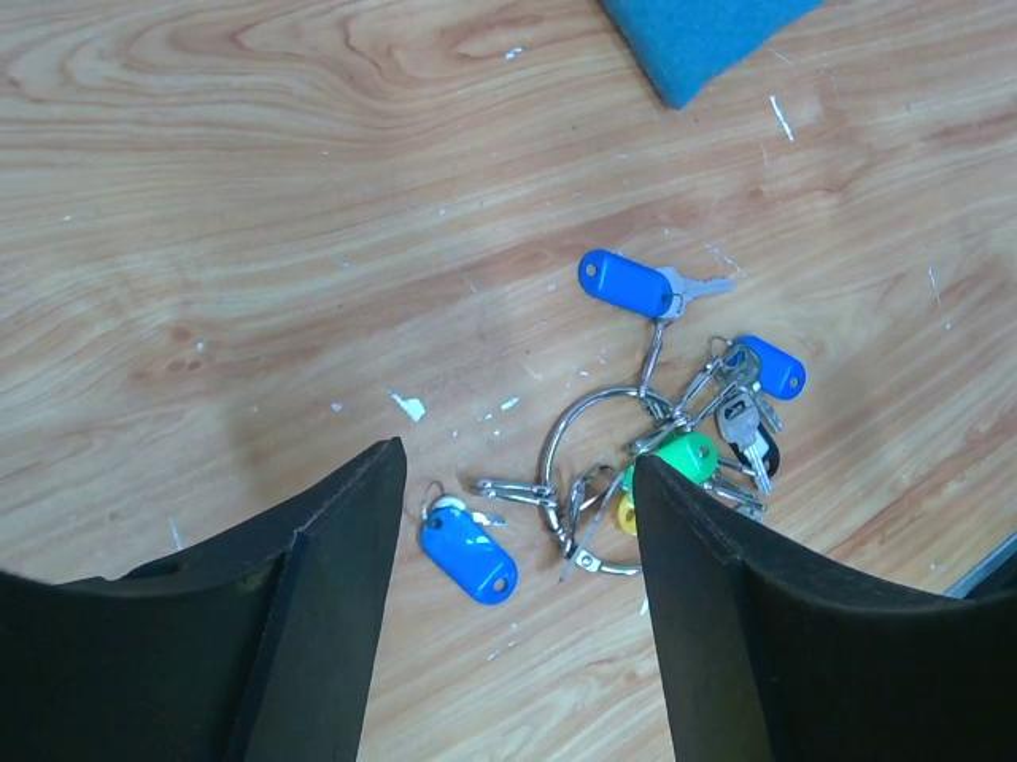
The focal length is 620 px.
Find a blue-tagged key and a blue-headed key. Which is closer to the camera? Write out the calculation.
Blue-tagged key: at (782, 372), depth ≈ 31.2 cm
Blue-headed key: at (612, 278), depth ≈ 27.5 cm
Comparison: 27.5 < 31.2
Answer: blue-headed key
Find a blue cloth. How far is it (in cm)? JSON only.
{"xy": [684, 40], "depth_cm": 28.2}
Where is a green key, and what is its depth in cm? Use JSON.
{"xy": [690, 453], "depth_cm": 28.3}
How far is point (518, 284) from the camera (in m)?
0.265
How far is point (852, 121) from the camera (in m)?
0.352
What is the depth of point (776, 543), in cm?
9.0
